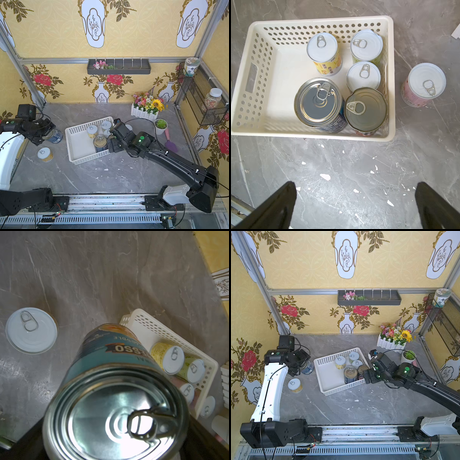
[request] How far must I translate sideways so my jaws align with the pink can located at (423, 84)?
Options: right: 14.6 centimeters | left: 14.6 centimeters
[reply] right: 14.6 centimeters
[request] Find the distance between the pink can located at (423, 84) and the camera.
Options: 26.7 centimeters | 8.0 centimeters | 14.7 centimeters
[reply] 26.7 centimeters
[request] wrist cam: the pink can located at (423, 84) above or below the jaws' center line, how far
Options: down: 2.1 centimeters | up: 2.1 centimeters
[reply] up: 2.1 centimeters
